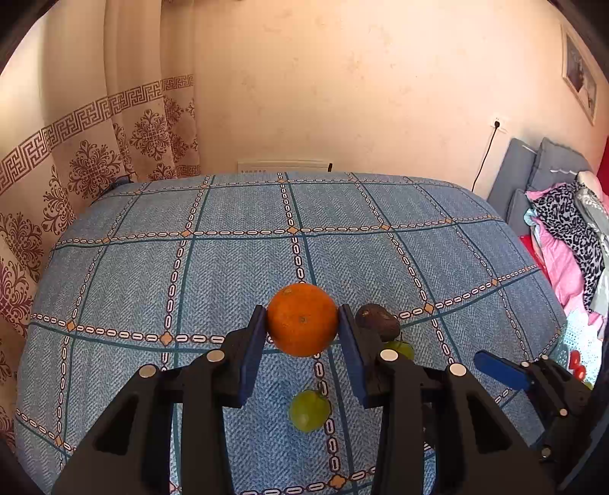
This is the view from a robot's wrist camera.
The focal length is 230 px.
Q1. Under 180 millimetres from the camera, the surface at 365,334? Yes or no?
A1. Yes

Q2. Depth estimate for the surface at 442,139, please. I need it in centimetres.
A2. 92.7 centimetres

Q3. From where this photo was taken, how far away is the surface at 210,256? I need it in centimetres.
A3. 23.6 centimetres

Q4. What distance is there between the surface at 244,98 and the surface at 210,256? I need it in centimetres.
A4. 82.5 centimetres

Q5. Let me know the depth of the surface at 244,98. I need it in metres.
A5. 0.768 metres

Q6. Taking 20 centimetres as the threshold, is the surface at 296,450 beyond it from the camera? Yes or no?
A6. No

